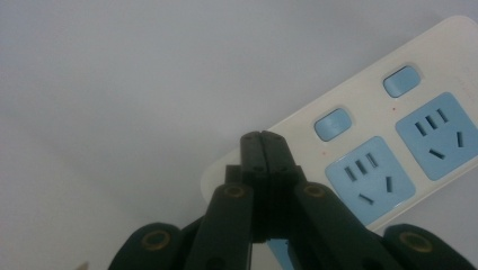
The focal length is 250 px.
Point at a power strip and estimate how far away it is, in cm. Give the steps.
Pixel: (382, 137)
Edge pixels: (367, 69), (442, 186)
Apparent size = sqrt((442 - 367)^2 + (186 - 69)^2) = 139 px
Physical size ≈ 6.9 cm
Distance = focal length * physical size / apparent size = 250 * 6.9 / 139 = 12.4 cm
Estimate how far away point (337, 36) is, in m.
0.159
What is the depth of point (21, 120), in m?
0.158
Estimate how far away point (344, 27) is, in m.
0.159
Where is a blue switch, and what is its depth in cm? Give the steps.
Pixel: (403, 81)
Edge pixels: (386, 91), (416, 72)
Apparent size = sqrt((416 - 386)^2 + (91 - 72)^2) = 36 px
Physical size ≈ 1.8 cm
Distance = focal length * physical size / apparent size = 250 * 1.8 / 36 = 12.5 cm
